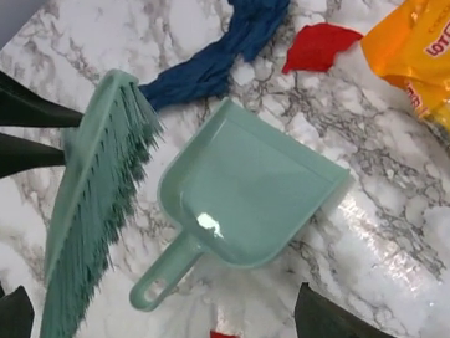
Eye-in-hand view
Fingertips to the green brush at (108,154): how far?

Approx. 6.4 centimetres

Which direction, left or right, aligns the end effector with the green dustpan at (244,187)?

Right

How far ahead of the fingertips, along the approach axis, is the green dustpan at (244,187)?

Approx. 24.5 centimetres

